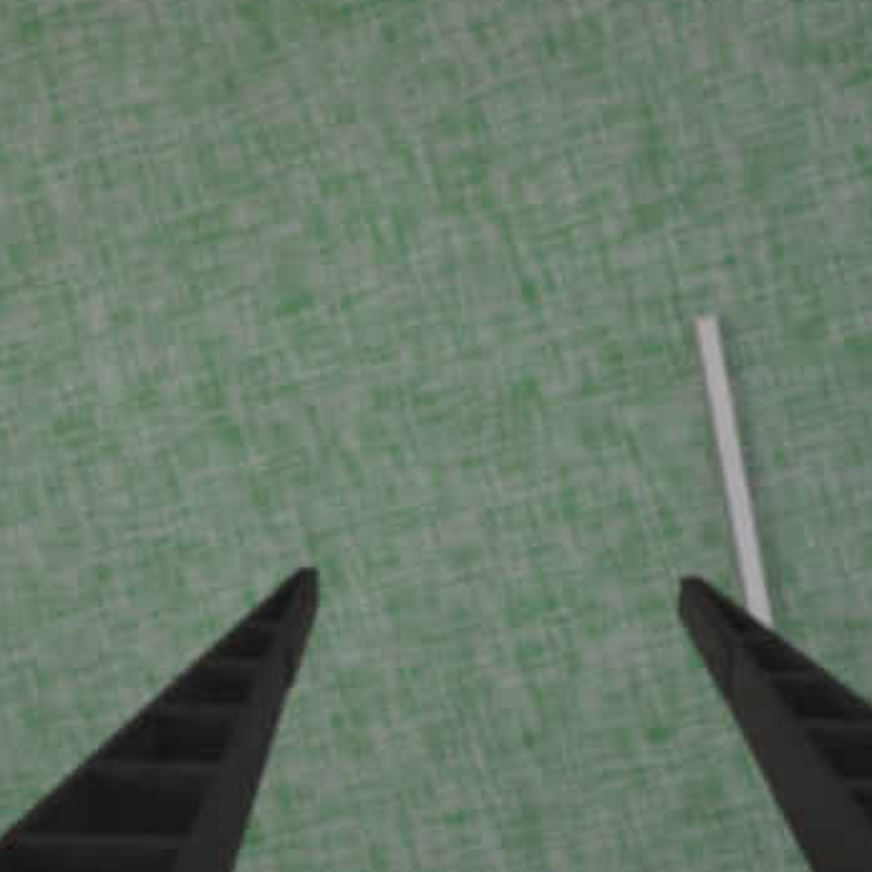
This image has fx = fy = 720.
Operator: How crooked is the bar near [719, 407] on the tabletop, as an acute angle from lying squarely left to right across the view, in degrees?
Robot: 79
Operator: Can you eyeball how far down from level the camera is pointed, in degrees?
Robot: 81
